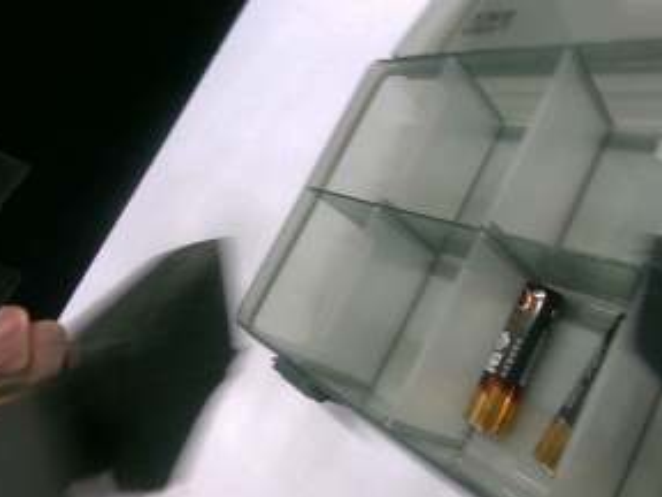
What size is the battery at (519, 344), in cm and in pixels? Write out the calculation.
Real size ≈ 4.8 cm
Edge pixels: (482, 429), (545, 288)
Size in pixels = √((545 - 482)² + (429 - 288)²) = 154 px
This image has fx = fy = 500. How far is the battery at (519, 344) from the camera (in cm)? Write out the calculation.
Depth = focal length × real size / size in pixels = 500 × 4.8 / 154 = 15.6 cm
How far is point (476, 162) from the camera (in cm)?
21.0
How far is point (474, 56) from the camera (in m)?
0.181
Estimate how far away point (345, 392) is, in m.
0.168
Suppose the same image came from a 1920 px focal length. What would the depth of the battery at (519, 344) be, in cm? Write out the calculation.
Depth = focal length × real size / size in pixels = 1920 × 4.8 / 154 = 59.8 cm
